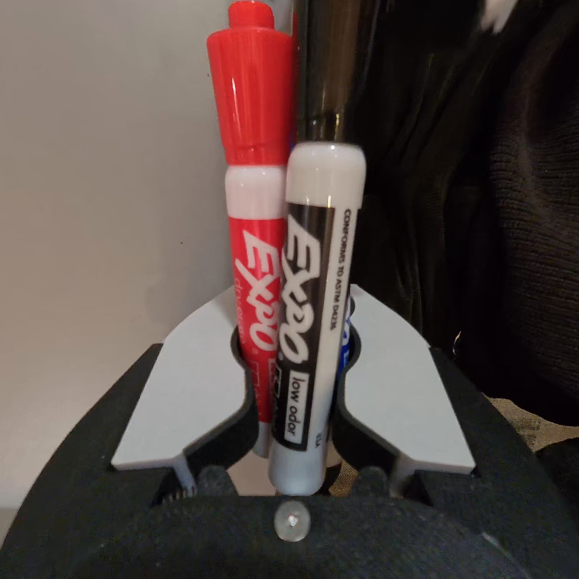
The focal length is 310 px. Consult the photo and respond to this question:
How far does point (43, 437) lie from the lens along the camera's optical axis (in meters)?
0.165

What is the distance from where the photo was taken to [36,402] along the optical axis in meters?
0.162

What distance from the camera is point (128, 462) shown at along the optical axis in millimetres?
61

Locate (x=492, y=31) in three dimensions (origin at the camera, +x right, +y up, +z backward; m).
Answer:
(0.173, 0.216, -0.272)

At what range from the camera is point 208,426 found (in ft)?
0.221

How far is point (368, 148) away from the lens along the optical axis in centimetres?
32.5

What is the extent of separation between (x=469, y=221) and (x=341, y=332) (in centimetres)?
25.4

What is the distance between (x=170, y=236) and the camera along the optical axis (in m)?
0.172

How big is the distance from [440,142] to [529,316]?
0.548 ft

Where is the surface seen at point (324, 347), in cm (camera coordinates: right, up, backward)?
(0.9, -1.5, -7.4)

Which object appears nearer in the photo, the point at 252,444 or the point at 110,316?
the point at 252,444

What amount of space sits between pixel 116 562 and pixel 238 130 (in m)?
0.080

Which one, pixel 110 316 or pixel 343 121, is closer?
pixel 343 121

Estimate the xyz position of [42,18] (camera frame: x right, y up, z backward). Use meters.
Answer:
(-0.106, 0.116, -0.146)

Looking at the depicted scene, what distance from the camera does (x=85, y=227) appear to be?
16.0 centimetres

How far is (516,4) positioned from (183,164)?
32.0cm

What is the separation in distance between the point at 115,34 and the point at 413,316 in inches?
11.30

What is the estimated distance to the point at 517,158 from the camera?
0.753ft

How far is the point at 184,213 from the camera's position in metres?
0.173

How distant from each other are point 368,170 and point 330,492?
30.9 centimetres
